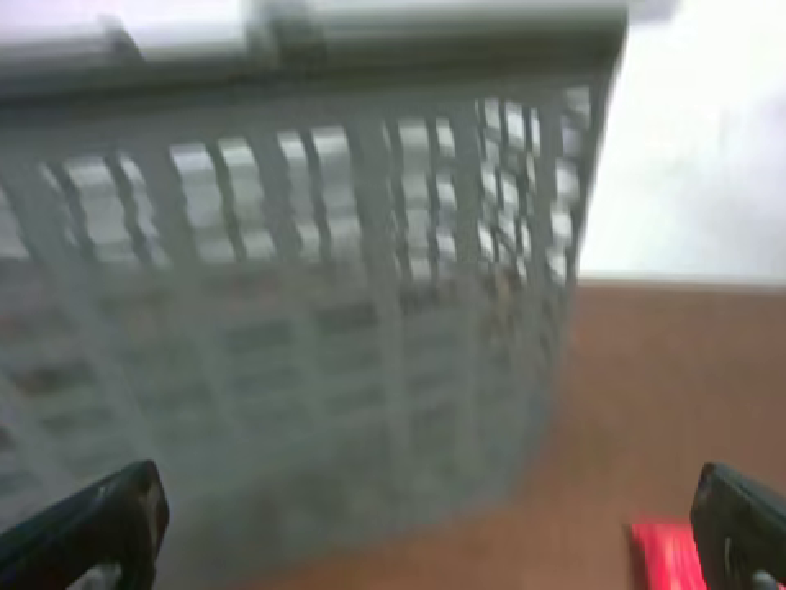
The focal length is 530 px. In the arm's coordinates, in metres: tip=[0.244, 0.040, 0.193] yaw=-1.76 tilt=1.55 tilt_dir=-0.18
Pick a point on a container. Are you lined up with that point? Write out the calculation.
Container: at (254, 281)
Where the gripper would land if lowered vertically: below the image
Gap right in the image ~ -0.065 m
Gap up in the image ~ 0.105 m
Image right, in the arm's axes = (cos(yaw), sin(yaw)) = (cos(-1.76), sin(-1.76)) = (-0.188, -0.982)
Image up, in the arm's axes = (-sin(yaw), cos(yaw)) = (0.982, -0.188)
Move = gap right * image right + gap up * image up = -0.065 * (-0.188, -0.982) + 0.105 * (0.982, -0.188) = (0.115, 0.044) m
Goal = tip + move = (0.244, 0.040) + (0.115, 0.044) = (0.359, 0.084) m
Length of the move = sqrt(0.115**2 + 0.044**2) = 0.123 m
Lined up (within 0.02 m)? 0.123 >= 0.02, so no
